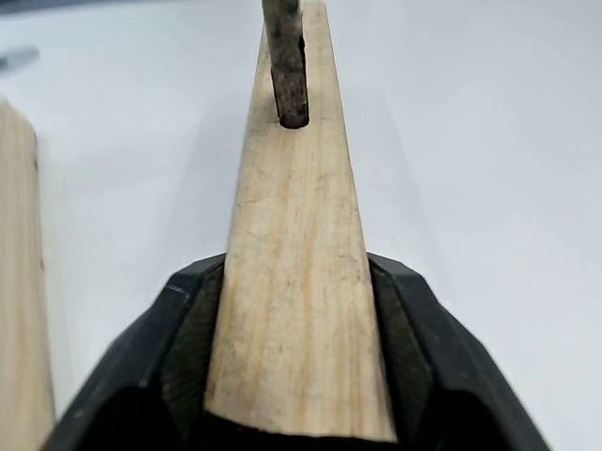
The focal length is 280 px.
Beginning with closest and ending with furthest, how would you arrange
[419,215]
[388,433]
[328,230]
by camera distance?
[388,433] < [328,230] < [419,215]

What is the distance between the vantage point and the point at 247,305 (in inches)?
2.97

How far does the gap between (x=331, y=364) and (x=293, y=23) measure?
0.10 meters

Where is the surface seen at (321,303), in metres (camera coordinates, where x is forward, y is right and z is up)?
(0.075, 0.005, -0.016)

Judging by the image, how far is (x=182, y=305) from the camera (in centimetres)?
6.4

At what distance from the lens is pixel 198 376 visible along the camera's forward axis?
6.4cm

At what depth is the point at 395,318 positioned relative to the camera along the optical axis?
2.64 inches

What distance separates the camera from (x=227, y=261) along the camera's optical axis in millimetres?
85

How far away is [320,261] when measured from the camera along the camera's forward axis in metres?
0.08

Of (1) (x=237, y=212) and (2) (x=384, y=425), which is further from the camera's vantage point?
(1) (x=237, y=212)

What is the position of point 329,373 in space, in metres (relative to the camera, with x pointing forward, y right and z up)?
(0.066, 0.007, -0.030)

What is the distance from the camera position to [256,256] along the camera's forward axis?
84 mm

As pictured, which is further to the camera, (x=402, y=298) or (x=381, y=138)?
(x=381, y=138)

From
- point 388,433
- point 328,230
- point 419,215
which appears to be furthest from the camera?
point 419,215

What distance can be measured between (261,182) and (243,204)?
0.42 inches

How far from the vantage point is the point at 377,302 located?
7.8 cm

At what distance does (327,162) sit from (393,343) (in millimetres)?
65

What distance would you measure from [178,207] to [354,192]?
107 mm

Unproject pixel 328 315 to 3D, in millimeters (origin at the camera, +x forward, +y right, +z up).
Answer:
(73, 7, -19)

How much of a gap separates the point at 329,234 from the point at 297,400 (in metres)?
0.05

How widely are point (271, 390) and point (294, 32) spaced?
0.11 meters

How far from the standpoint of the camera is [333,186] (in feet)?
0.32
